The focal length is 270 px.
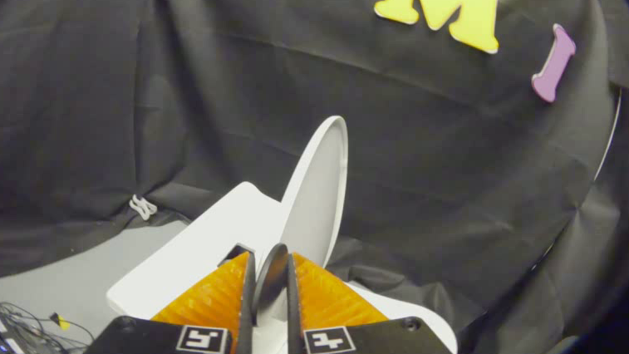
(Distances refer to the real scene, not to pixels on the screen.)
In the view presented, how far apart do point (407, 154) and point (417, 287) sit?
80.0 centimetres

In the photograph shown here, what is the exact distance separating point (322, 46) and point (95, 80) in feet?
3.122

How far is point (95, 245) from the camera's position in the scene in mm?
828

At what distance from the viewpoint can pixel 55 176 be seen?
0.746m

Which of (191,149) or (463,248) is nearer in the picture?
(463,248)

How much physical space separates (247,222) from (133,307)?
25.5 cm

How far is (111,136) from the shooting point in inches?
36.76

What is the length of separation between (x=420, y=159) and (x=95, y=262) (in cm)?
135.2

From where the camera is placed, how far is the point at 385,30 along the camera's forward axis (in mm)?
719

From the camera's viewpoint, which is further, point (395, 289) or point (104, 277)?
point (395, 289)

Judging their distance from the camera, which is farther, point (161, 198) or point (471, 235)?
point (161, 198)

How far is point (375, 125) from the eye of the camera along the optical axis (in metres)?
0.897

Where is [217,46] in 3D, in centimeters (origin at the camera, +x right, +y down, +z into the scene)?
(-38.2, -60.7, 91.0)

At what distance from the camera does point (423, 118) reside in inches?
32.98

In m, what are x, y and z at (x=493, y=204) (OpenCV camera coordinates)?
(0.725, 0.147, 0.886)

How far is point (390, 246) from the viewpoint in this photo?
3.676ft

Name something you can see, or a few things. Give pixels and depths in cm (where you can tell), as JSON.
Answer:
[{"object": "white oval plastic toilet lid", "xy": [316, 189]}, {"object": "white tank", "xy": [203, 243], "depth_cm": 34.9}]

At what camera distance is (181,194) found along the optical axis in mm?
1188
